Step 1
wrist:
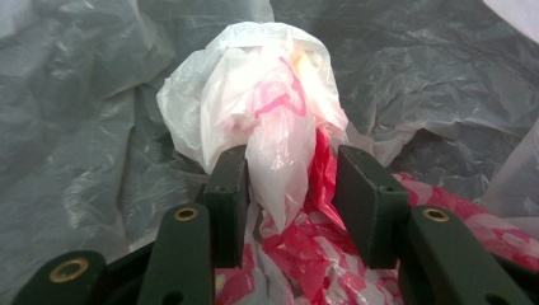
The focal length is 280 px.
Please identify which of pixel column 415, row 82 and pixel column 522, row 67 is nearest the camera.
pixel column 522, row 67
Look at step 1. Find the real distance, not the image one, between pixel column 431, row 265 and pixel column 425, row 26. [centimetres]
13.4 cm
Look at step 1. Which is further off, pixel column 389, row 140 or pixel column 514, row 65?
pixel column 389, row 140
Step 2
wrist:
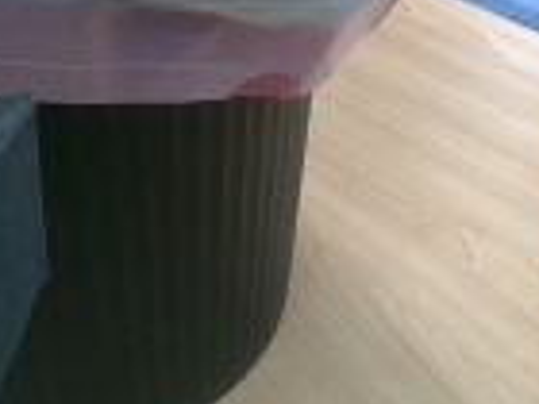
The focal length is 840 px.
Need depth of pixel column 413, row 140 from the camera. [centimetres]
48.9 cm
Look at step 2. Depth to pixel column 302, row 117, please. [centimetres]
30.5 cm
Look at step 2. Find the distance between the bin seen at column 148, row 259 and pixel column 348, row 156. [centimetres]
22.4 cm
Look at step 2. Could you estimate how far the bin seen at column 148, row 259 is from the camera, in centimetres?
27.6 cm
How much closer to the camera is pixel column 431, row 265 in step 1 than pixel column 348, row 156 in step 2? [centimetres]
42.2 cm
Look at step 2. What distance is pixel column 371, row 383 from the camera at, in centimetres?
36.1 cm
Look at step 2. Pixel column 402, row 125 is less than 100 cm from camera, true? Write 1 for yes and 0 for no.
1
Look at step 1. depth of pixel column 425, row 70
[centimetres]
15.4 cm
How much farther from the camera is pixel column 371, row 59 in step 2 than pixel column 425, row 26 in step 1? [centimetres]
41.2 cm
